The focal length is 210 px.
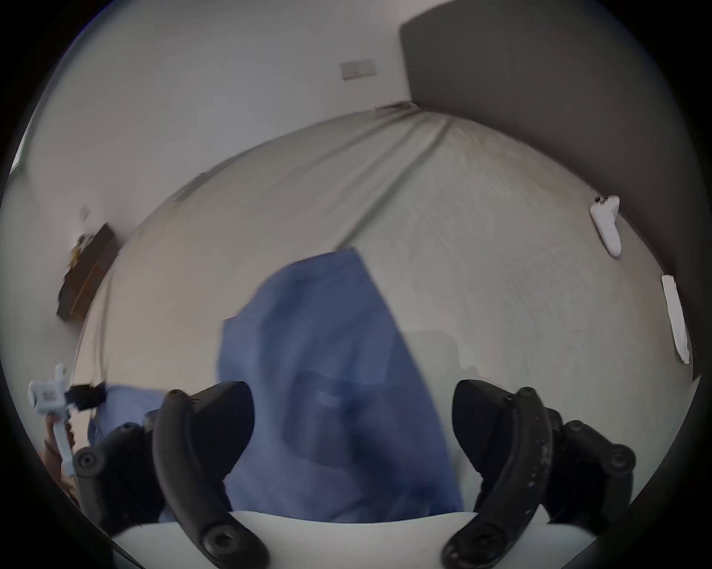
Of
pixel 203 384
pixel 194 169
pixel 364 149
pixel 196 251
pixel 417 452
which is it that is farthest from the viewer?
pixel 194 169

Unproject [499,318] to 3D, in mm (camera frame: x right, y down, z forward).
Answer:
(121, 28, 151)

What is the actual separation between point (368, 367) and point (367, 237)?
0.490 feet

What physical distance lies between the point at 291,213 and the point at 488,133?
0.58 meters

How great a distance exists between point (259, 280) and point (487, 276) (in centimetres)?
25.3

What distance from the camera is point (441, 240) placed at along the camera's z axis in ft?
0.71

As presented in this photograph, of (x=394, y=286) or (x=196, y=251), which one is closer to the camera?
(x=394, y=286)

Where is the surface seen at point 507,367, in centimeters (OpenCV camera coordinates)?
(11.6, 6.3, 12.6)

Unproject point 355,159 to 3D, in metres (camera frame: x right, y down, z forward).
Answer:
(-0.002, -0.271, 0.404)

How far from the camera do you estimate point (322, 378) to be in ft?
0.54

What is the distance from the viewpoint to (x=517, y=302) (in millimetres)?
154

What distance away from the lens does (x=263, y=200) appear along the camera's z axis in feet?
1.27

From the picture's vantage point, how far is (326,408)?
149 mm

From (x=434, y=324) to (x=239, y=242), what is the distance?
31.6 centimetres

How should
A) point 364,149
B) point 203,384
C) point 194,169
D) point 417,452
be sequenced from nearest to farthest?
point 417,452 → point 203,384 → point 364,149 → point 194,169

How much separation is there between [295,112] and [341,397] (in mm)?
1207

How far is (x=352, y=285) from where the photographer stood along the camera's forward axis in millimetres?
205

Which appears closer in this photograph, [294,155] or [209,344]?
[209,344]

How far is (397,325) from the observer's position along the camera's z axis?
0.561ft

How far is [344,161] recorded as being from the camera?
0.41 meters

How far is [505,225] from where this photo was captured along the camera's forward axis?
0.21 metres

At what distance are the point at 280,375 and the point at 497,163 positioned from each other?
47.9 cm

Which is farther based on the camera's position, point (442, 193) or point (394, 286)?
point (442, 193)
